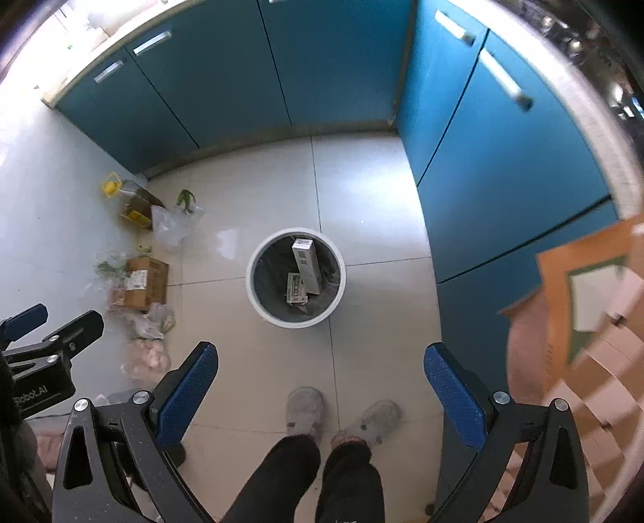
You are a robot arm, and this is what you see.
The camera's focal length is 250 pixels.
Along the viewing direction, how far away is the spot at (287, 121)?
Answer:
About 83.5 cm from the camera.
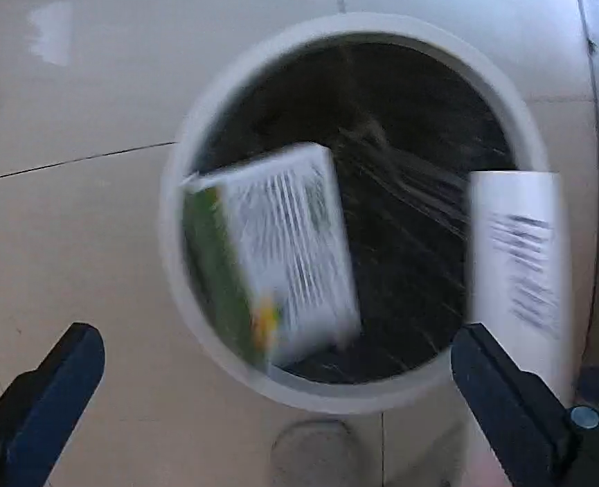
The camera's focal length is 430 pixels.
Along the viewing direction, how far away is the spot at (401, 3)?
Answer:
About 44.3 cm from the camera.
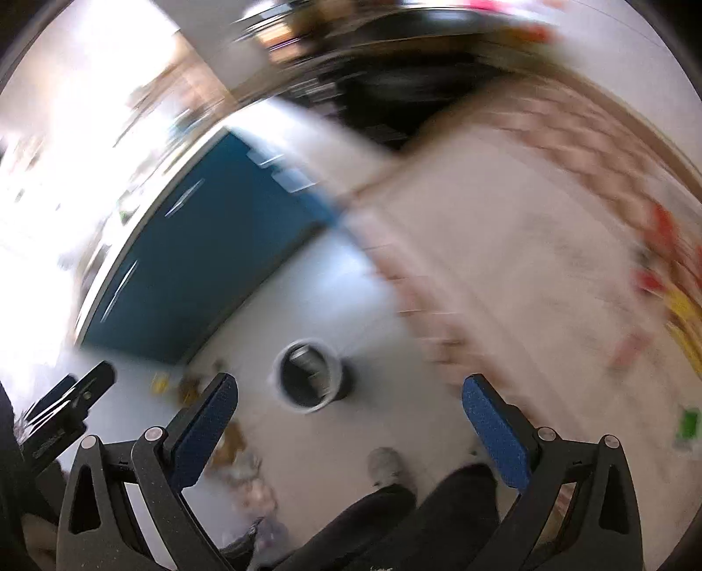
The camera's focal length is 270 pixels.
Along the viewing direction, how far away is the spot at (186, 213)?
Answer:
About 83.4 cm from the camera.
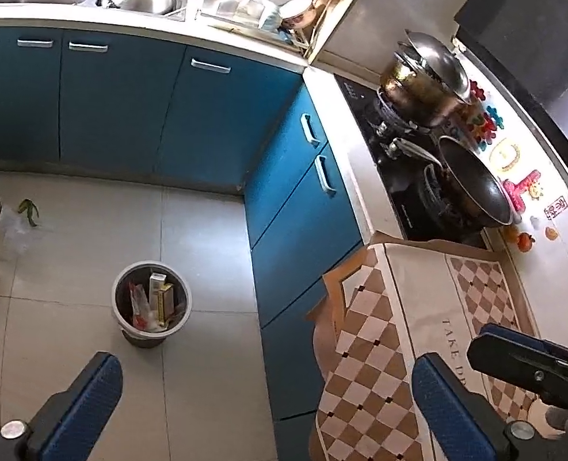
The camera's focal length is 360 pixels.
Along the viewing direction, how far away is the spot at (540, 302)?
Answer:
About 82.0 cm from the camera.
